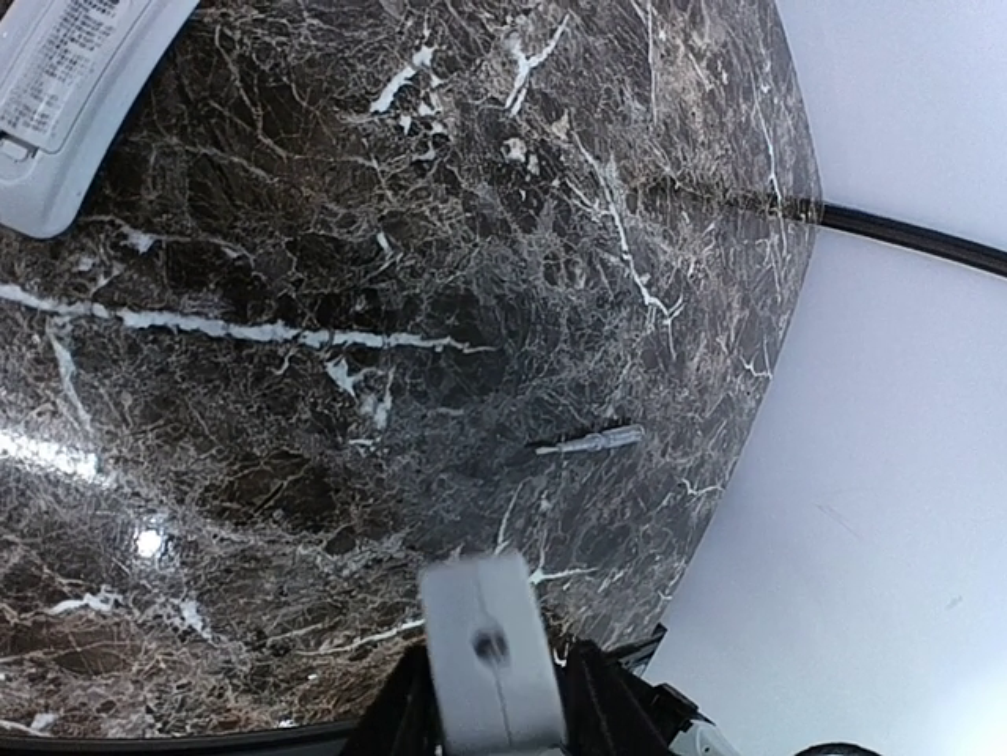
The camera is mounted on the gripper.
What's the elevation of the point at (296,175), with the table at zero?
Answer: It's 0.0 in up.
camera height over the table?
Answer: The camera is at 7.1 in.
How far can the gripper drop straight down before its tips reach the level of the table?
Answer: I'd estimate 5.5 in.
